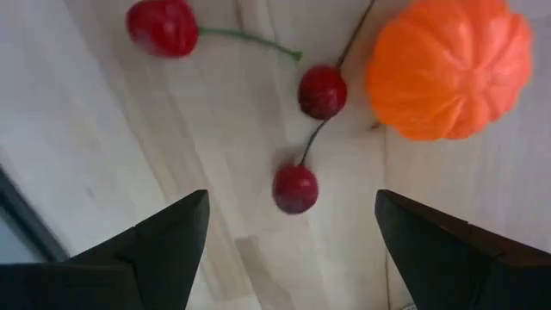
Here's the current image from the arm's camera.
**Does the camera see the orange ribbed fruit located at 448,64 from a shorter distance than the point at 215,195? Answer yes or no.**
Yes.

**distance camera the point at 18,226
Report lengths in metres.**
0.150 metres.

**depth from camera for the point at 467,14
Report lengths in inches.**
3.2 inches.

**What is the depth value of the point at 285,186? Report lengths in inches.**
5.1 inches.

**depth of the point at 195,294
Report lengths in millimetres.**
175 millimetres.

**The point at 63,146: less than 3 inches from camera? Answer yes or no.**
No.

